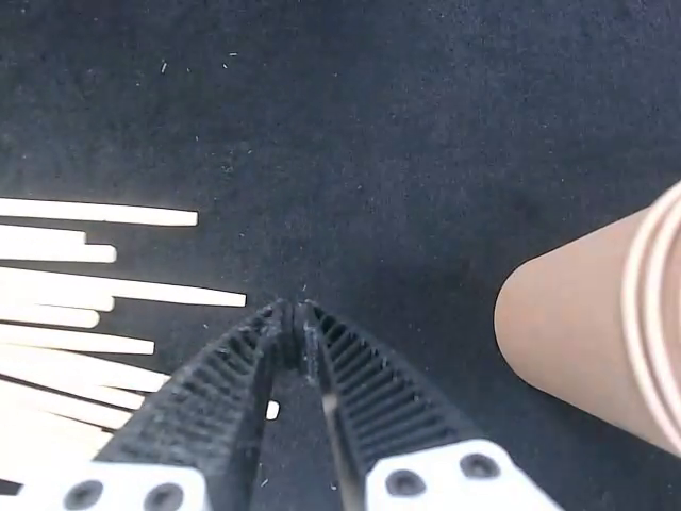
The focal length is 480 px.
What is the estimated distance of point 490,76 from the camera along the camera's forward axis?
18.8cm

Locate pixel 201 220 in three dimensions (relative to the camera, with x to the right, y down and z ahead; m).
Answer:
(-0.047, -0.010, 0.173)

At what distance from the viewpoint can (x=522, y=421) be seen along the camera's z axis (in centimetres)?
17.1

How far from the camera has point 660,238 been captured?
0.097 metres

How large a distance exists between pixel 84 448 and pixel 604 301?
159 millimetres

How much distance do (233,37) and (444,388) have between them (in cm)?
15.1

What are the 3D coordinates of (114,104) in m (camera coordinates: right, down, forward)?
(-0.080, -0.052, 0.177)

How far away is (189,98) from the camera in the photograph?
0.588 feet

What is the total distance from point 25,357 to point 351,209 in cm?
12.1

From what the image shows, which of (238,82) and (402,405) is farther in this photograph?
(238,82)

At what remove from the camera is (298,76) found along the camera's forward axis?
0.601 feet

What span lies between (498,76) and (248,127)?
0.323ft

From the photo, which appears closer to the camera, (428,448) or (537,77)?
(428,448)

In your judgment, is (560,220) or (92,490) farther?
(560,220)

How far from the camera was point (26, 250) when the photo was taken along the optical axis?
16.6 cm

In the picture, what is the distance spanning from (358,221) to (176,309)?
71 mm

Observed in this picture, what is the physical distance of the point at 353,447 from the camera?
8.3 centimetres

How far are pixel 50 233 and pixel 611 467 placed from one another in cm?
21.3

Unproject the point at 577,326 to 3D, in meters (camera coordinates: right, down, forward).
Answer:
(0.058, 0.019, 0.117)

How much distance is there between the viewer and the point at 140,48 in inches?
7.11

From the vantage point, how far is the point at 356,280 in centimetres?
17.4
